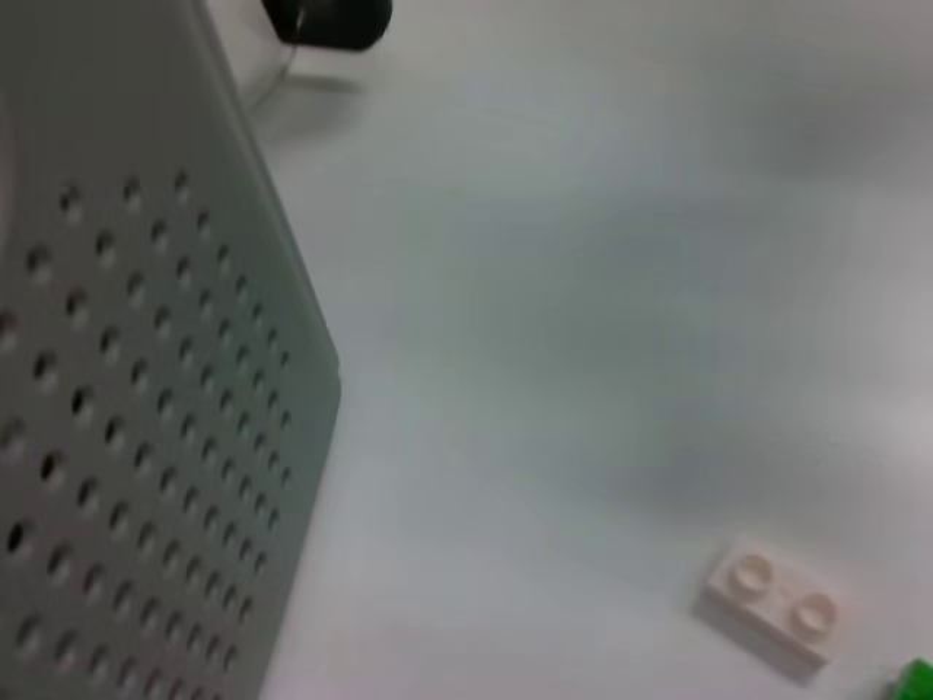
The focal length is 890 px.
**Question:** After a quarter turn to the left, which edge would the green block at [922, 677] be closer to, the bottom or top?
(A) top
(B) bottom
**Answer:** (A) top

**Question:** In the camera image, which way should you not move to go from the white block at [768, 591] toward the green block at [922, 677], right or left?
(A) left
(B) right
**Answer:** (A) left

